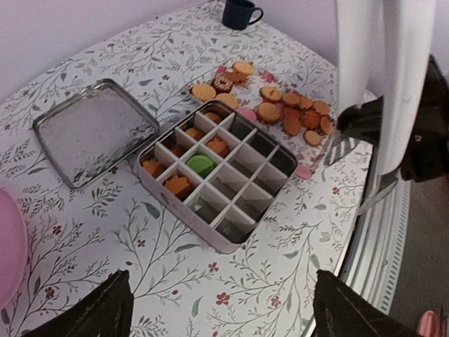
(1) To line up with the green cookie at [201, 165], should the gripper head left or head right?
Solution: left
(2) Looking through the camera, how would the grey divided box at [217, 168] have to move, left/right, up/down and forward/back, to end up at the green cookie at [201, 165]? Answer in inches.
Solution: left: 0.9 in, up: 0.2 in, forward: 0.5 in
